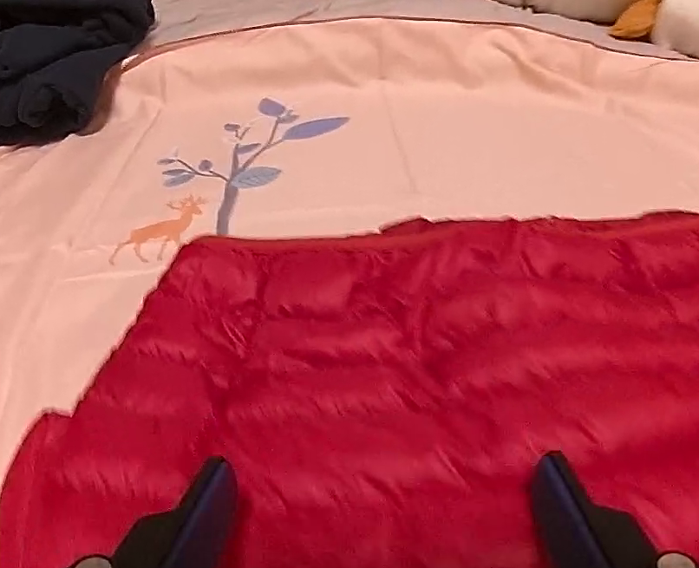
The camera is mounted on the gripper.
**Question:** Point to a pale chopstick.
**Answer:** This image doesn't seem to have a pale chopstick in it.

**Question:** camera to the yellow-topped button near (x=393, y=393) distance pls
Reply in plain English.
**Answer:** I can't see the yellow-topped button here.

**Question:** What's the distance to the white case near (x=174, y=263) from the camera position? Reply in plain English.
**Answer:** There isn't a white case in this view.

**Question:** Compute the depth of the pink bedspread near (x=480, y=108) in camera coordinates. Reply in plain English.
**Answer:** Relative to the camera, the pink bedspread near (x=480, y=108) sits at a depth of 49.8 cm.

